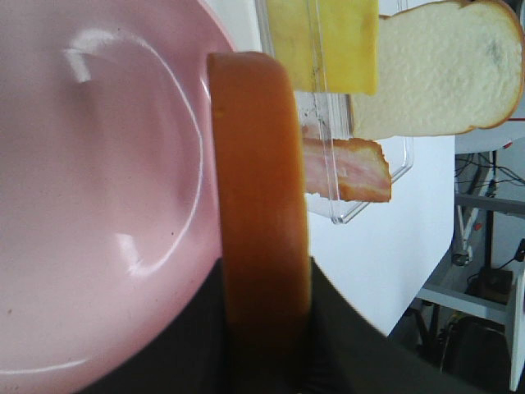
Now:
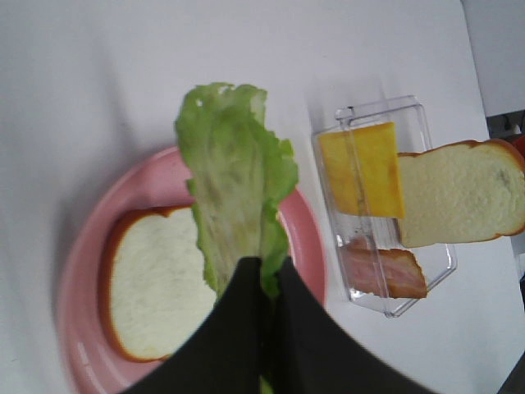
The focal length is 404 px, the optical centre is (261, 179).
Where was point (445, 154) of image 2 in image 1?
[426, 17]
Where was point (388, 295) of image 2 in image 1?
[339, 198]
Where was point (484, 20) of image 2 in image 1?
out of view
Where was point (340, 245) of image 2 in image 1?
hidden
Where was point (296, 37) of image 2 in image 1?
out of view
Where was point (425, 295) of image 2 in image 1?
[388, 199]
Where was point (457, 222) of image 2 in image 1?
[425, 110]
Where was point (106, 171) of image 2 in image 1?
out of view
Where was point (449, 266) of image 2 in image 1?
[403, 164]
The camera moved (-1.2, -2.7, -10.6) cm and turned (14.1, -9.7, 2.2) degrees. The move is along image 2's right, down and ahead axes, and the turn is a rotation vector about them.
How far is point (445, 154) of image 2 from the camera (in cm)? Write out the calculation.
In image 1: (426, 17)
Lens distortion: small
With the camera's turn undone = (426, 17) rotated by (-14.1, 9.7, -2.2) degrees = (493, 108)
Parallax in x = 493 - 445 = 48 px
Pixels from centre = 493 - 261 = 232 px
Depth = (focal length * move right - pixels from centre * move ahead) / parallax = (404 * (-1.2) - 232 * (-10.6)) / 48 = (-484.8 - (-2459.2)) / 48 = 1974.4 / 48 = 41.1 cm
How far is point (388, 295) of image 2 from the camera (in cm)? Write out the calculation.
In image 1: (339, 198)
Lens distortion: small
With the camera's turn undone = (339, 198) rotated by (-14.1, 9.7, -2.2) degrees = (421, 300)
Parallax in x = 421 - 388 = 33 px
Pixels from centre = 421 - 261 = 160 px
Depth = (focal length * move right - pixels from centre * move ahead) / parallax = (404 * (-1.2) - 160 * (-10.6)) / 33 = (-484.8 - (-1696)) / 33 = 1211.2 / 33 = 36.7 cm
